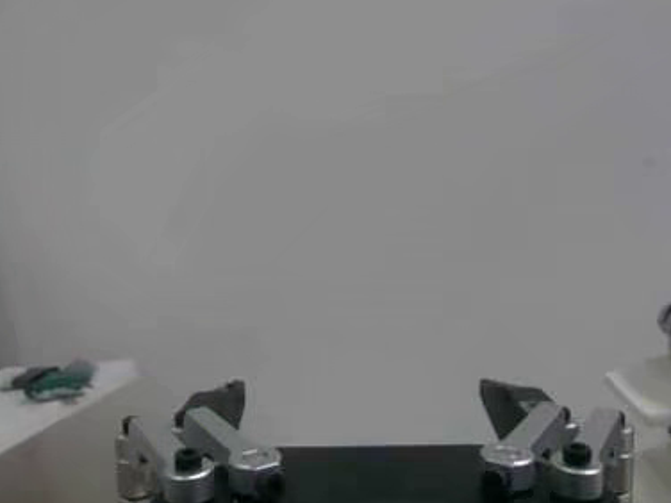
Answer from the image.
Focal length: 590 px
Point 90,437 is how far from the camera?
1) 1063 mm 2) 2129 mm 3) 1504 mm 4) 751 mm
4
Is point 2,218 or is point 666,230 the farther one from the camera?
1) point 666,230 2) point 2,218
2
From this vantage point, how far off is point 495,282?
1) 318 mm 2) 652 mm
2
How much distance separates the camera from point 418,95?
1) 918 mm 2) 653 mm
2
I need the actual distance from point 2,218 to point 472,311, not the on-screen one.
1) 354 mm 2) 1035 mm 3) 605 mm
3
